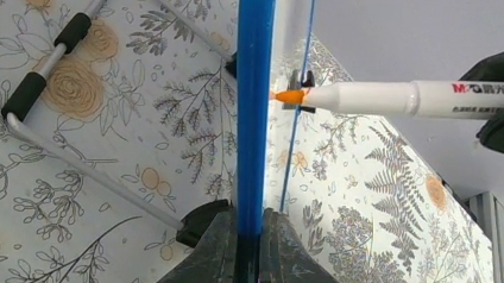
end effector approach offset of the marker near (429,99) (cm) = 1.3
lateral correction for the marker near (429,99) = right
